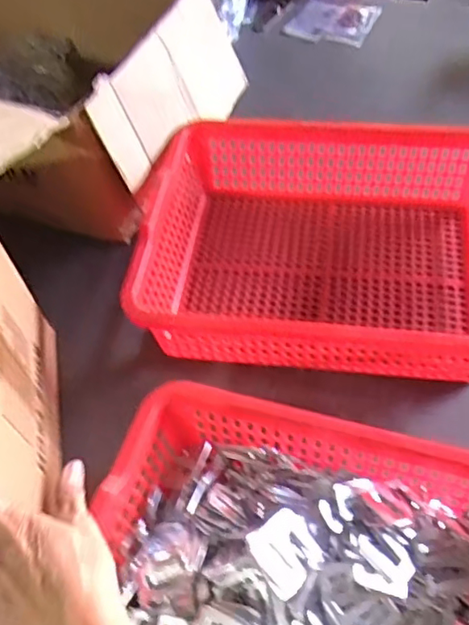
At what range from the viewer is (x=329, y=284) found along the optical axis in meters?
0.852

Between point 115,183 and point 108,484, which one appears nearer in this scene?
point 108,484

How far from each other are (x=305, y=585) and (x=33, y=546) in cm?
29.0

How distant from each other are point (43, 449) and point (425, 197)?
2.196 ft

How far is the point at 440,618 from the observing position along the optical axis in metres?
0.516

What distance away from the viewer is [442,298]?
0.820 meters

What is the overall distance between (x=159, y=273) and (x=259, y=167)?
10.34 inches

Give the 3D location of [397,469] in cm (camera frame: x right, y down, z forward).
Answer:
(16.9, 16.4, 59.3)

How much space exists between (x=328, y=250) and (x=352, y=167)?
0.454 ft

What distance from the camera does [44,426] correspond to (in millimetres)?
671

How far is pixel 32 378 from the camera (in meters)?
0.670

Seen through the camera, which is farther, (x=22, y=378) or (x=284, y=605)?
(x=22, y=378)

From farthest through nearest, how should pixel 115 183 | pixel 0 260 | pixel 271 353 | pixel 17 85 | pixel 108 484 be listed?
pixel 17 85 > pixel 115 183 > pixel 271 353 > pixel 0 260 > pixel 108 484

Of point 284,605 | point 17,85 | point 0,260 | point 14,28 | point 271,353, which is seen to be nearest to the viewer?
point 284,605

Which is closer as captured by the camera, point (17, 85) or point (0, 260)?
point (0, 260)

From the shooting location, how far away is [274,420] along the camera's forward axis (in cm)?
60.5

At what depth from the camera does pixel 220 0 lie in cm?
113.6

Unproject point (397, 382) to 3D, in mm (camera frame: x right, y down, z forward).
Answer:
(212, 91, 749)

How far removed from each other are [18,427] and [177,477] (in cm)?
18.1

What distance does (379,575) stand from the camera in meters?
0.531

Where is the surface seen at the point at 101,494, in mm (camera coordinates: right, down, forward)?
(-131, 181, 575)

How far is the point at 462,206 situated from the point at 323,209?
0.712 feet

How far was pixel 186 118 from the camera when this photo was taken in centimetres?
91.5
